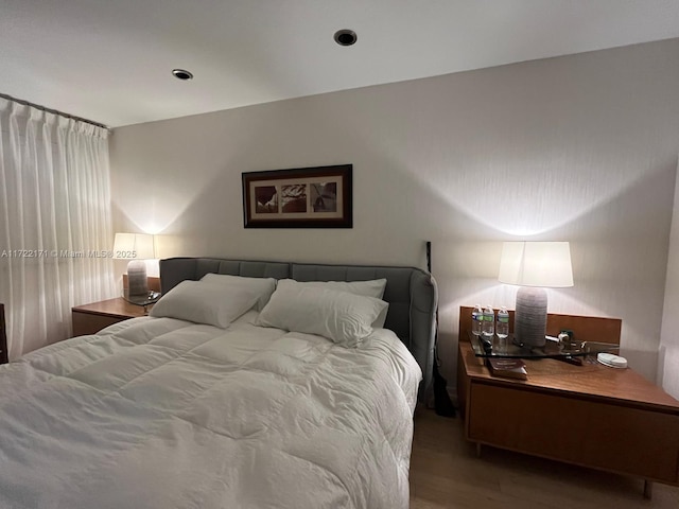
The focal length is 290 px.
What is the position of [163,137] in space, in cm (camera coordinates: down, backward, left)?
(-117, -291, 175)

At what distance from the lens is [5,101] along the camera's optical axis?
231 centimetres

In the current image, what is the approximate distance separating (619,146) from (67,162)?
14.5ft

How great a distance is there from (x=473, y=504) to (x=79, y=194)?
12.9ft

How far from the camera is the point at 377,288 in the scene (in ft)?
6.70

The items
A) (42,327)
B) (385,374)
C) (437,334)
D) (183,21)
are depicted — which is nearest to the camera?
(385,374)

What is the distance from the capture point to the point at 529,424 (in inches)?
59.1

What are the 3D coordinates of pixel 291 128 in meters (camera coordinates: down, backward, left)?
(-1.05, -2.44, 0.40)

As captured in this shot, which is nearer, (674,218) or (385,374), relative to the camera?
(385,374)

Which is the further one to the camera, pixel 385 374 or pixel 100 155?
pixel 100 155

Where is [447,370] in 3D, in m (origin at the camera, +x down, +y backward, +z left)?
(0.87, -2.19, -0.81)

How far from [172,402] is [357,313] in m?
1.03

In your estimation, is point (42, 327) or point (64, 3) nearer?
point (64, 3)

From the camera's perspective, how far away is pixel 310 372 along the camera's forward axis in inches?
50.9

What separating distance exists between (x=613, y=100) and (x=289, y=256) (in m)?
2.42

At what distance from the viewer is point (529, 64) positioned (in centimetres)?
186

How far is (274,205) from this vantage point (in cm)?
254

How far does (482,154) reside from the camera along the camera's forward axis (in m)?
1.99

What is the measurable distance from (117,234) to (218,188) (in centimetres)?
111

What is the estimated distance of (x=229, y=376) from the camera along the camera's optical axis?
3.98 ft

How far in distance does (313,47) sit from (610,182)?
6.54 ft

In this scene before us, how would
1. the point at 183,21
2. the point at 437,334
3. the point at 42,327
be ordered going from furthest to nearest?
1. the point at 42,327
2. the point at 437,334
3. the point at 183,21

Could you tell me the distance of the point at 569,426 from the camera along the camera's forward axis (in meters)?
1.44
